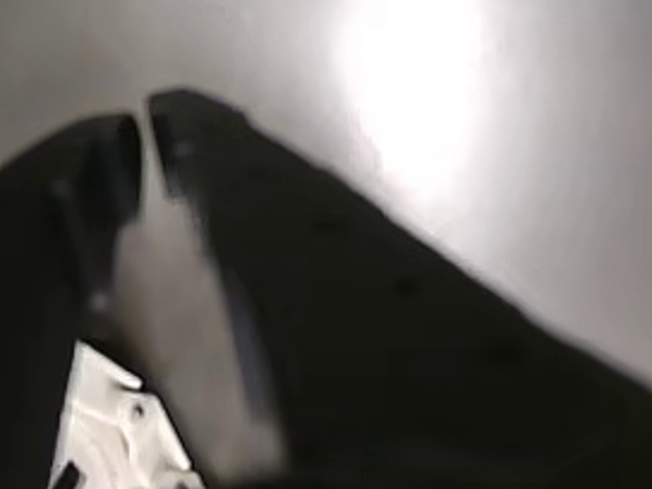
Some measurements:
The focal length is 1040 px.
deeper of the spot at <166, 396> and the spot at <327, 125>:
the spot at <166, 396>
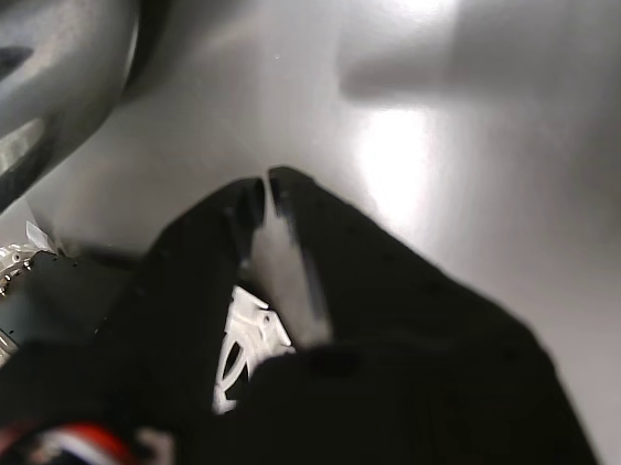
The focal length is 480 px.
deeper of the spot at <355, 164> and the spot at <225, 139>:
the spot at <225, 139>
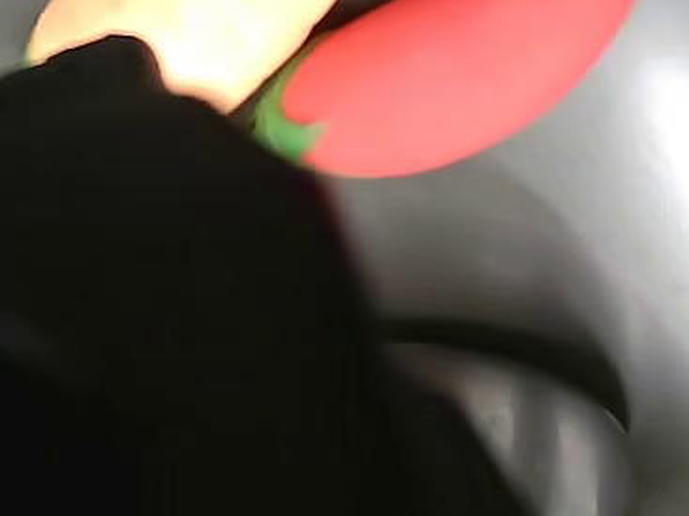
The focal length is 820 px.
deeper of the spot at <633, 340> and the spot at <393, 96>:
the spot at <633, 340>
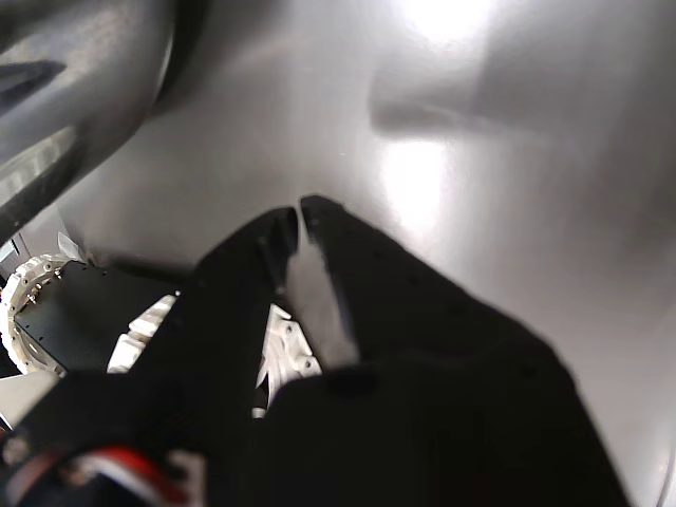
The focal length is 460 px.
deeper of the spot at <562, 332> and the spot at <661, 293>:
the spot at <562, 332>
